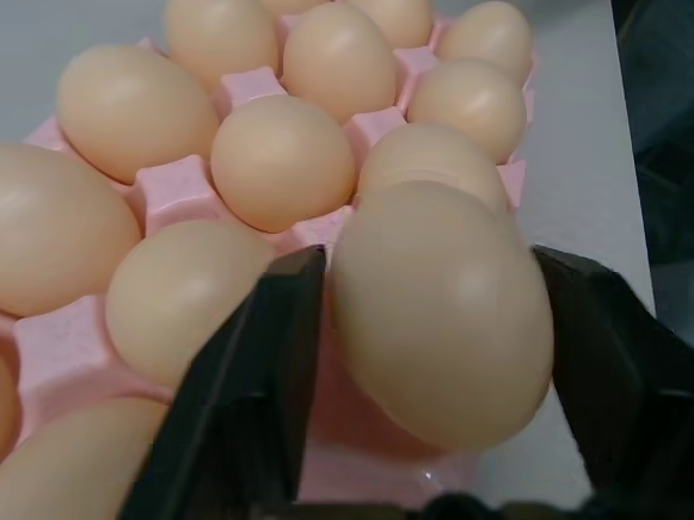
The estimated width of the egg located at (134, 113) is four centimetres.
